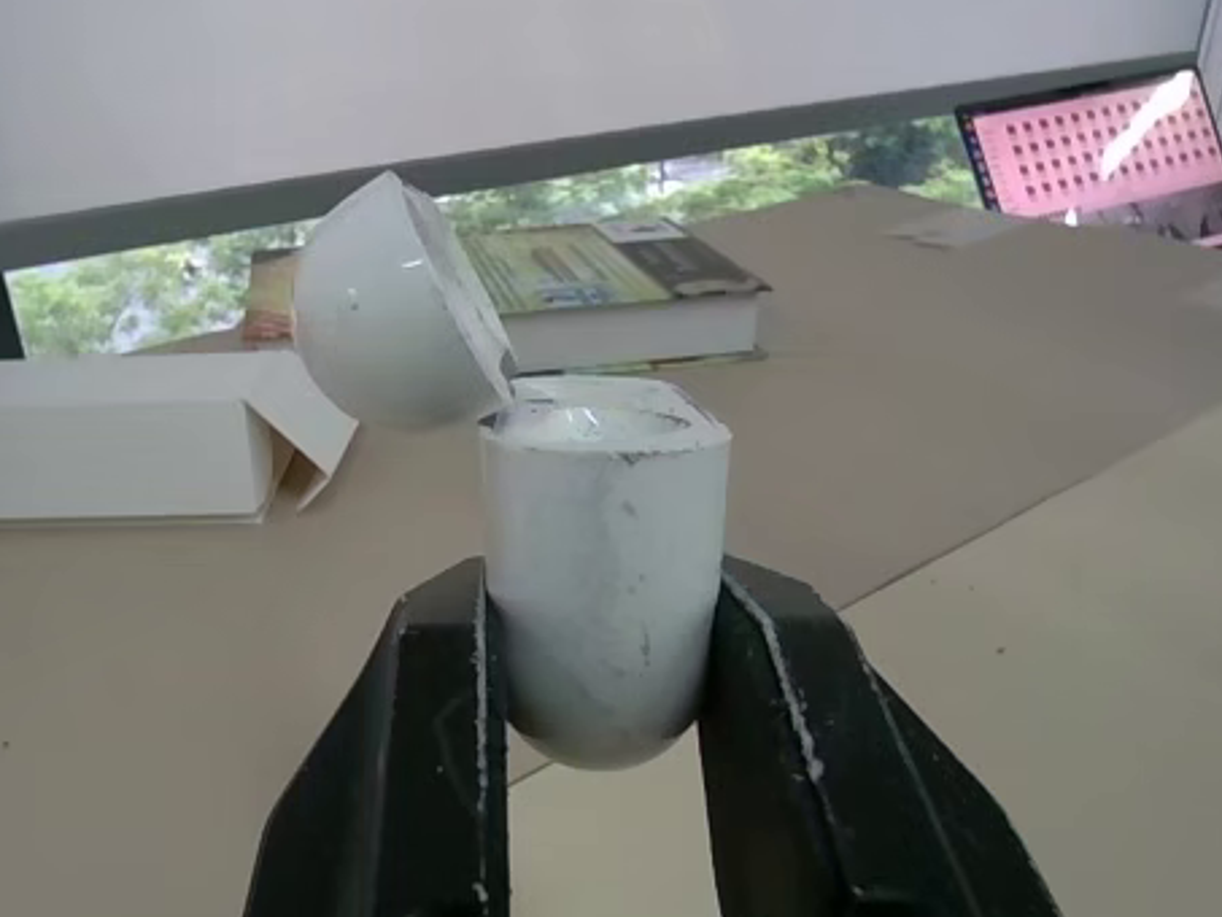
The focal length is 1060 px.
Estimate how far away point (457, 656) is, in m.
0.075
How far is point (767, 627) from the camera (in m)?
0.079
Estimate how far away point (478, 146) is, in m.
0.814
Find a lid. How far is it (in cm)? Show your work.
Pixel: (397, 330)
Edges: (332, 211), (447, 422)
Span in pixels = sqrt((447 - 332)^2 + (422 - 211)^2) = 240 px
Real span ≈ 2.1 cm
Distance = focal length * real span / span in pixels = 1060 * 2.1 / 240 = 9.3 cm
